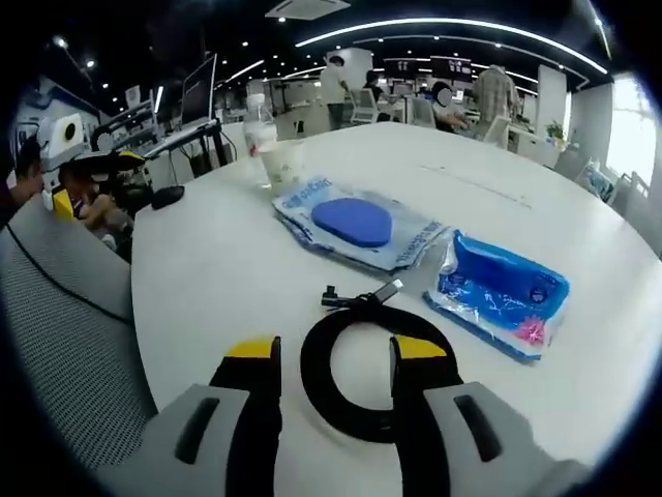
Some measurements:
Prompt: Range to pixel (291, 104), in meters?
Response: 4.964

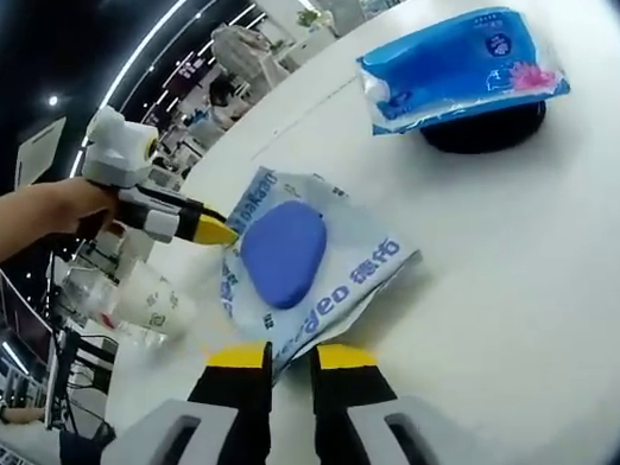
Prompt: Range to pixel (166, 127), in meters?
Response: 2.916

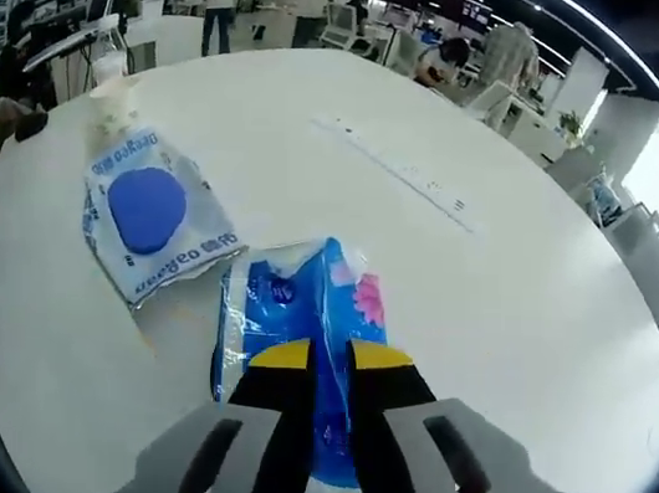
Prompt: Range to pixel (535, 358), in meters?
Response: 0.203

